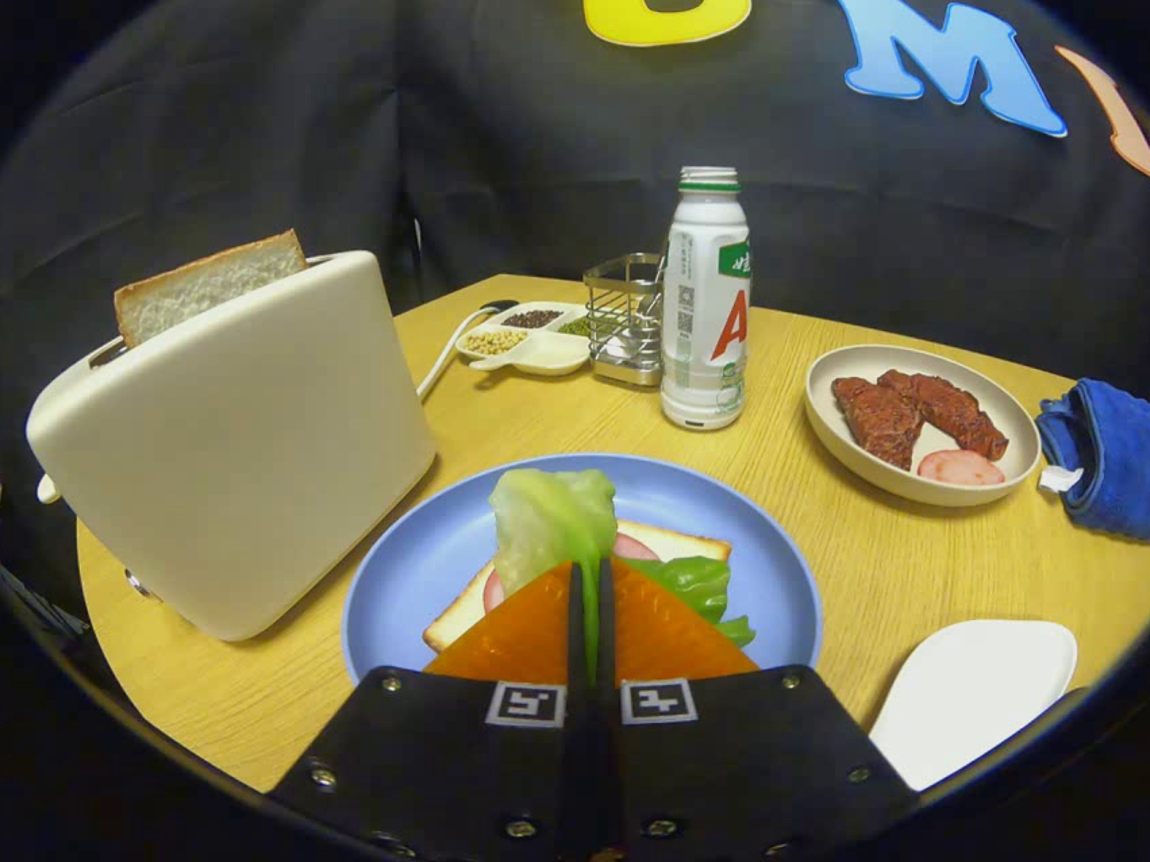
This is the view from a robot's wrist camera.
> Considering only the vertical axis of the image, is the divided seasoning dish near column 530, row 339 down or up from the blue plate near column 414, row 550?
up
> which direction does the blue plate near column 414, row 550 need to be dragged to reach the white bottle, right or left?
right
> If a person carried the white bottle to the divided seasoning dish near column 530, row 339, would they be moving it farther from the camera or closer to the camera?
farther
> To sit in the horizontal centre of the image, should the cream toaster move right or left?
right
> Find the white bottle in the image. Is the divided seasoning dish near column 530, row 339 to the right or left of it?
left
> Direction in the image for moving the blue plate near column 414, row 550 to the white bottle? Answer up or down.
up
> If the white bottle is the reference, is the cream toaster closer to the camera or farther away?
closer
